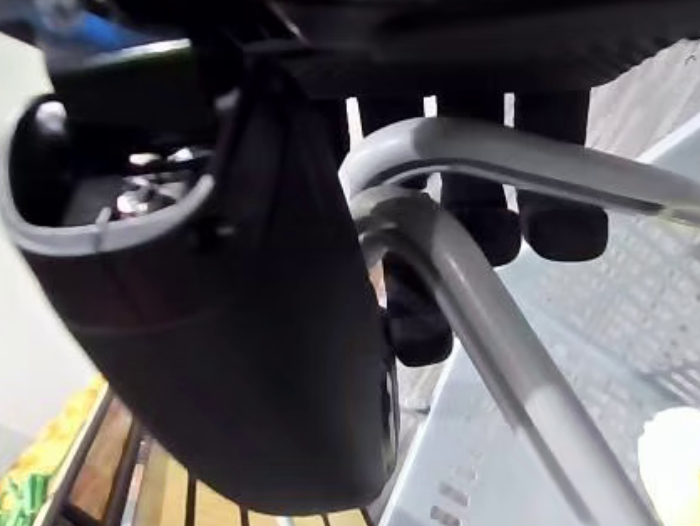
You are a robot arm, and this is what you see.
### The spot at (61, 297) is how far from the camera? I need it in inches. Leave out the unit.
2.3

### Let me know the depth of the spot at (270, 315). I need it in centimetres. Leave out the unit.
6.3

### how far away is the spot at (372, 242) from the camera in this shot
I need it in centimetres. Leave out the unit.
9.0

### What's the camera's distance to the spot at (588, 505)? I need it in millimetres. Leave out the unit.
77

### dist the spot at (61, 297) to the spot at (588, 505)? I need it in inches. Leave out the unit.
3.0

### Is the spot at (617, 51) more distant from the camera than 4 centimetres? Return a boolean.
True

